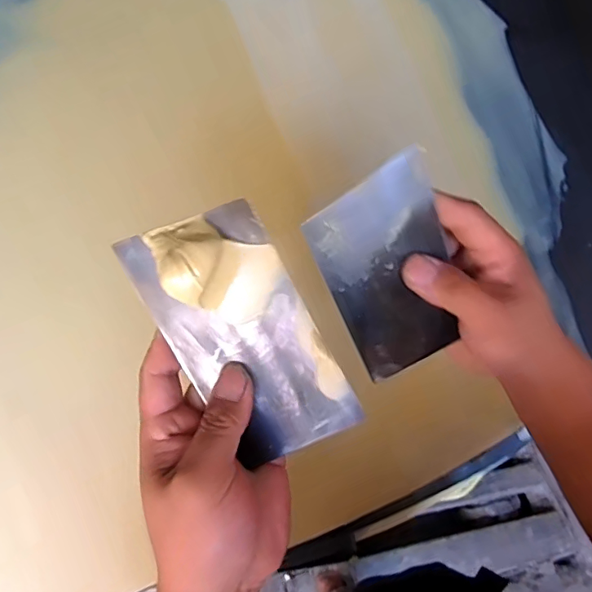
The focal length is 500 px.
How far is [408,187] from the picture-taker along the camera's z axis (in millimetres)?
267

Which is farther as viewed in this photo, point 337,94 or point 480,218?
point 337,94

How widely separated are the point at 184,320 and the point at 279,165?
265 millimetres

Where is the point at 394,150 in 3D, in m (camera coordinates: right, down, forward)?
(0.098, -0.145, 0.498)

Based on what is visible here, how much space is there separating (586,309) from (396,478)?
410 millimetres

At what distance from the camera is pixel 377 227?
0.28 meters

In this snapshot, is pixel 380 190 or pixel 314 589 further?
pixel 314 589

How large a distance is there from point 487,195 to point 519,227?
0.04 m

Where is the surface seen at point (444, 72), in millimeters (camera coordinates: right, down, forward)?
(154, -232, 518)

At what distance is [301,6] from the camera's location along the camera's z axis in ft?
1.71

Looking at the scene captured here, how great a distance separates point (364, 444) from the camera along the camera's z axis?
79.3cm

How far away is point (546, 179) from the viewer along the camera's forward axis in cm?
50.9

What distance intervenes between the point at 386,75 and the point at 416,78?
1.25 inches

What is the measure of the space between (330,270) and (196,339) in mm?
83

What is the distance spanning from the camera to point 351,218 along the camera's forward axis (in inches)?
10.63

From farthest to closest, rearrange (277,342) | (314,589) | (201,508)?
(314,589)
(277,342)
(201,508)

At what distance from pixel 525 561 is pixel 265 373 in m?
1.38

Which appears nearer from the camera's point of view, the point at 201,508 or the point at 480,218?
the point at 201,508

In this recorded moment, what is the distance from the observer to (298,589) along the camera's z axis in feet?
4.03

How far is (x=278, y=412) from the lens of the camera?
0.26 m

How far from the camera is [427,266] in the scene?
0.28 m

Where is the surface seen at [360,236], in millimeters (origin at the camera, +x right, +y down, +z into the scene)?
(35, -33, 276)

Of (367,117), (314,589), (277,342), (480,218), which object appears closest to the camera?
(277,342)
